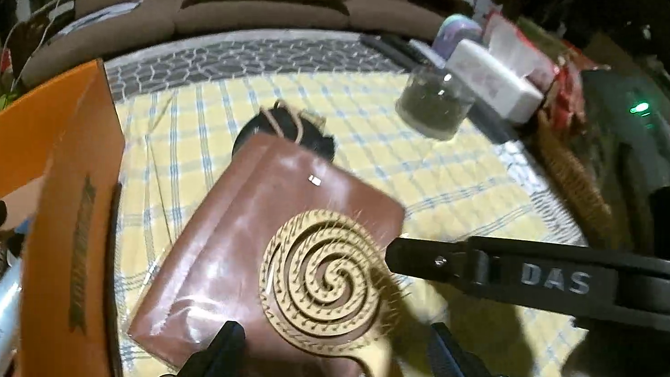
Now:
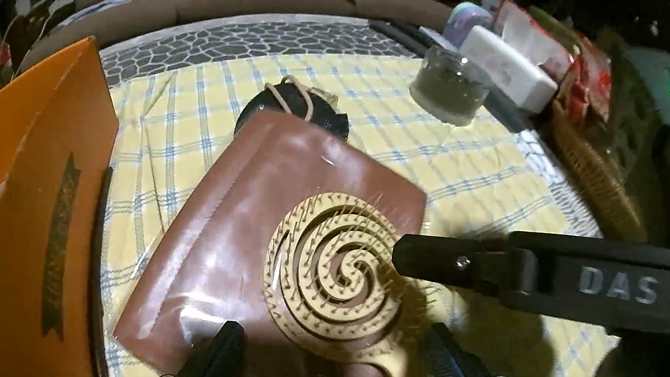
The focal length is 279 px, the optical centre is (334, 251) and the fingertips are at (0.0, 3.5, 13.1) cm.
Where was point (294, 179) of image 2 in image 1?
[285, 197]
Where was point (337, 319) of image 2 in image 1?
[321, 318]
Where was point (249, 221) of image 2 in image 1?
[246, 234]
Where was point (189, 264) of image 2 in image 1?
[194, 271]
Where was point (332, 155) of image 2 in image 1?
[319, 175]
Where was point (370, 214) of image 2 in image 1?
[351, 228]
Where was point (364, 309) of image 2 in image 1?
[344, 310]
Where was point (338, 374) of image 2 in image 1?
[323, 366]
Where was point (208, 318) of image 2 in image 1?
[211, 318]
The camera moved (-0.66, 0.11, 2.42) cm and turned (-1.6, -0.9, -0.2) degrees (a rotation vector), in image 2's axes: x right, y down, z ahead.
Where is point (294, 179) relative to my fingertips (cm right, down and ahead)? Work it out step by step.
In image 1: (285, 197)
Lens distortion: too large to triangulate
Depth by eye ≈ 16.5 cm
Right of the camera = (x − centre x) × depth / focal length = (294 − 334) × 16.5 / 279 = -2.4 cm
Down from the camera = (y − centre y) × depth / focal length = (179 − 251) × 16.5 / 279 = -4.3 cm
From the fingertips = (right, down, depth) − fingertips = (-2.4, -4.3, 16.5) − (0.0, 3.5, 13.1) = (-2.4, -7.8, 3.4) cm
Would the fingertips close on that exact spot? no
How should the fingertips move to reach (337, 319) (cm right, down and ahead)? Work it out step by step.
In image 1: (321, 318)
Lens distortion: small
Without the rotation = (321, 318) rotated by (1.6, 0.9, 0.2) degrees = (325, 310)
Parallax in x = 325 − 337 = -12 px
Pixels from centre = 325 − 334 = -9 px
Depth = (focal length × move right − pixels from centre × move ahead) / parallax = (279 × (-0.66) − (-9) × 2.42) / (-12) = (-184.14 − (-21.78)) / (-12) = -162.36 / (-12) = 13.5 cm
Right of the camera = (x − centre x) × depth / focal length = (337 − 334) × 13.5 / 279 = 0.1 cm
Down from the camera = (y − centre y) × depth / focal length = (319 − 251) × 13.5 / 279 = 3.3 cm
From the fingertips = (right, down, depth) − fingertips = (0.1, 3.3, 13.5) − (0.0, 3.5, 13.1) = (0.1, -0.2, 0.4) cm
Would the fingertips close on that exact spot? yes
